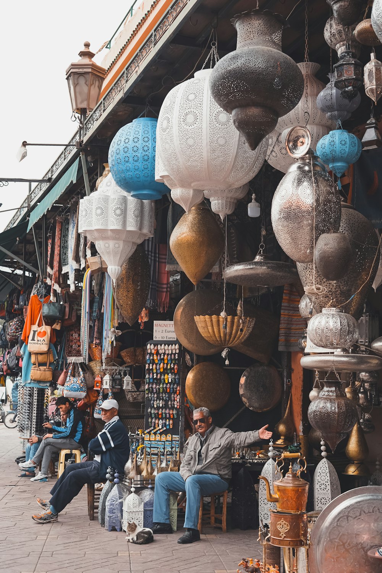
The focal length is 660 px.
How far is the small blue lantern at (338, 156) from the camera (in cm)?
334.0
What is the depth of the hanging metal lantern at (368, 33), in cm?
270.3
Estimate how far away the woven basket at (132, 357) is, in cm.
842.2
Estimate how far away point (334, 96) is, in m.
3.217
